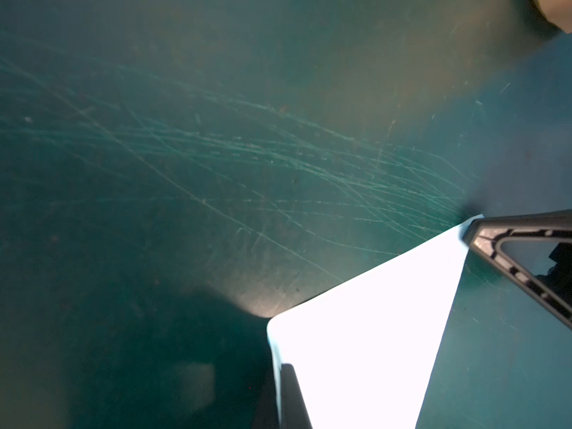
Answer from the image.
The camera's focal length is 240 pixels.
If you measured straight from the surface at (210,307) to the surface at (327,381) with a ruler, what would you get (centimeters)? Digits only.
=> 6.5
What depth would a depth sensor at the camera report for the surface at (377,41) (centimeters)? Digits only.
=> 11.4
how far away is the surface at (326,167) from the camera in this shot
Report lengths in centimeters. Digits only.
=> 10.4
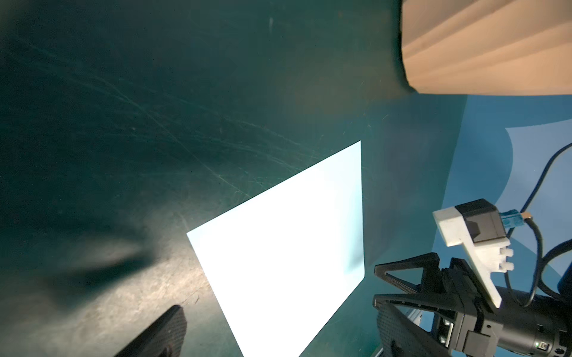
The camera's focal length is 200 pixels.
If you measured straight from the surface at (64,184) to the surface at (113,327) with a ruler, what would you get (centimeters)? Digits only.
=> 7.5
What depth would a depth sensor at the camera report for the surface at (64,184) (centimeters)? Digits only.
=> 8.5
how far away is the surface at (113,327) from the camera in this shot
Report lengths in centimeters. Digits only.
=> 10.7
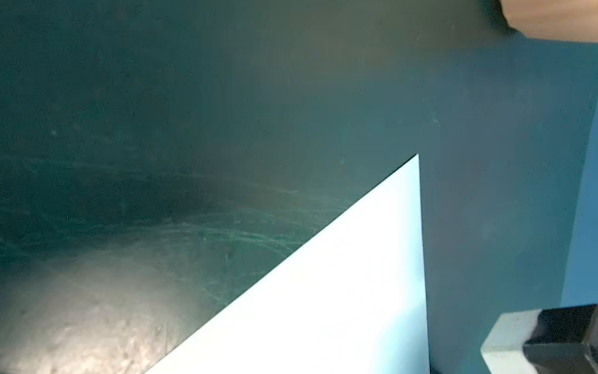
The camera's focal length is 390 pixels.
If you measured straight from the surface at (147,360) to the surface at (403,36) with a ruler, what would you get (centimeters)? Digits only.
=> 15.5
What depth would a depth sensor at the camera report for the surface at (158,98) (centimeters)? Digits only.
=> 9.8
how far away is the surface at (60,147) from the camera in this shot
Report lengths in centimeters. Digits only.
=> 8.3
